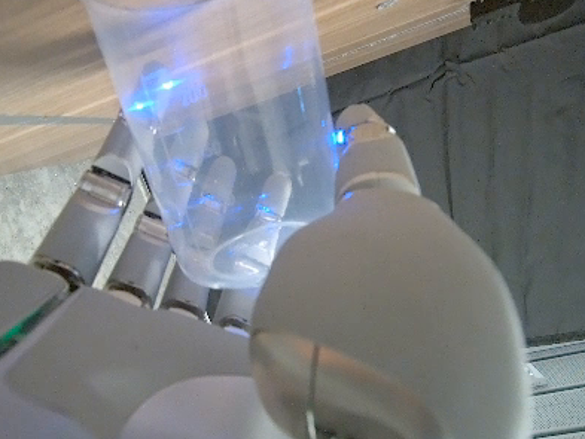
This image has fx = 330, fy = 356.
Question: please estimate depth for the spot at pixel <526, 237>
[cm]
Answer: I'd estimate 98.6 centimetres.

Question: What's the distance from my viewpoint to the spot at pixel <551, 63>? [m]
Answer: Somewhere near 0.839 metres.

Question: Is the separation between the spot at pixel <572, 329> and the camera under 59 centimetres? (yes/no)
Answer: no

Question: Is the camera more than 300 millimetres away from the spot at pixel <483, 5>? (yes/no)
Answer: yes

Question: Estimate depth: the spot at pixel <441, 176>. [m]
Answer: Depth: 0.908 metres.

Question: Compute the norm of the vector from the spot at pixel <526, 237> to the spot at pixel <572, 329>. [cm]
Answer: Around 30.7 centimetres, point to point.

